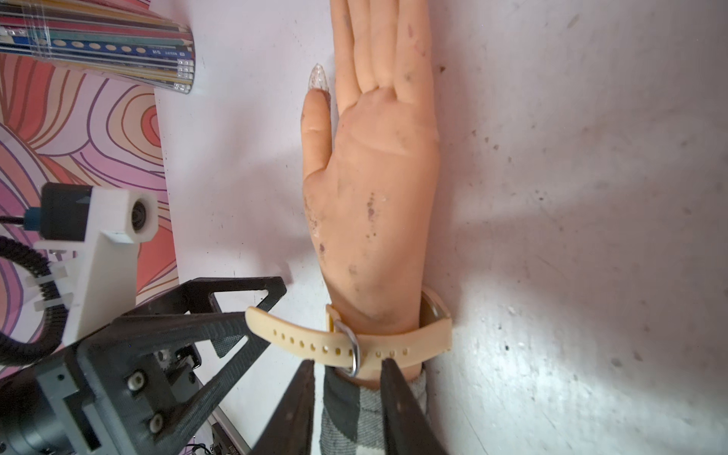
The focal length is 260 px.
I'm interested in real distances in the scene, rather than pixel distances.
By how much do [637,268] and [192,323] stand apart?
192 millimetres

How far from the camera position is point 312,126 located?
0.15m

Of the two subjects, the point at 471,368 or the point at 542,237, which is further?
the point at 471,368

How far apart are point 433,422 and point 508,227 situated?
0.12 meters

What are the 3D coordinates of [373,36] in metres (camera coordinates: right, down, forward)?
(0.004, -0.081, 0.117)

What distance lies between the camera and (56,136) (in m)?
0.44

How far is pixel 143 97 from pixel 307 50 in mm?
576

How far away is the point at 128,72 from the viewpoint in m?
0.31

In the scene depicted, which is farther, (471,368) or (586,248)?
(471,368)

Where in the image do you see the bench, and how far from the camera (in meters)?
(571, 196), 0.098 meters

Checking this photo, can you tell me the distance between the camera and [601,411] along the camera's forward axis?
0.331 feet

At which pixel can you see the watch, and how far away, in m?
(406, 347), 0.115 m

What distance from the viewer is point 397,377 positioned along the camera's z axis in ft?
0.27

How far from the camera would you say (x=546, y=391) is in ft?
0.37

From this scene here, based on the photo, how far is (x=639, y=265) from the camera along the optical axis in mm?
89

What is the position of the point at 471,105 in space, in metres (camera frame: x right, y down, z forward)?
(0.047, -0.050, 0.115)

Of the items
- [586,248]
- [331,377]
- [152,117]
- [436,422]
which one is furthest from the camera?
[152,117]

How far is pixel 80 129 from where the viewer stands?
0.47 meters

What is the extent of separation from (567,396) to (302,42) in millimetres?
244
